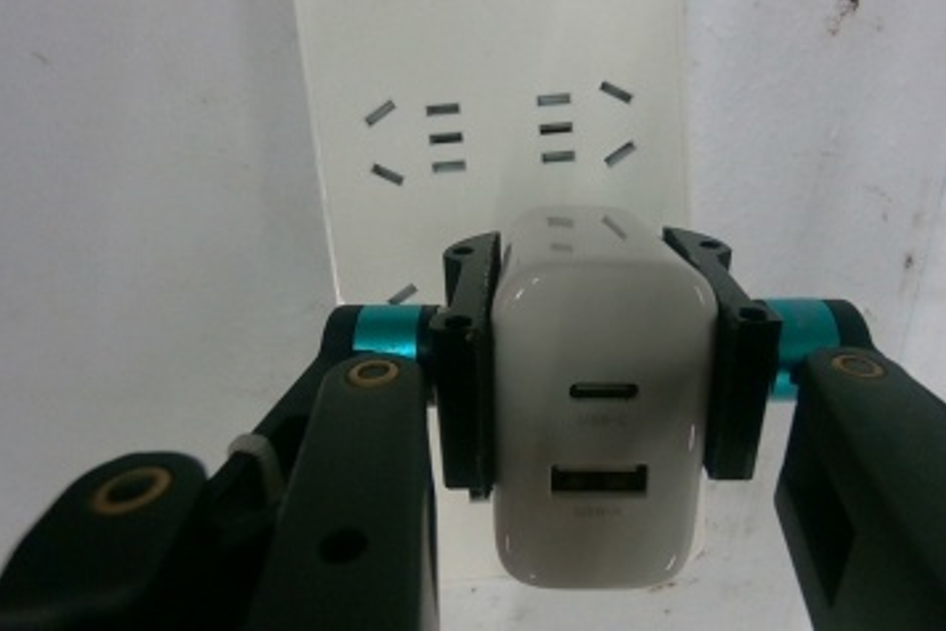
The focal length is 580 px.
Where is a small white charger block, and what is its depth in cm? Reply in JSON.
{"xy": [602, 306], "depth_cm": 6.2}
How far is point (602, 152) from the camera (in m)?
0.132
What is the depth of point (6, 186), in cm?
16.0
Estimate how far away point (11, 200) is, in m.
0.161
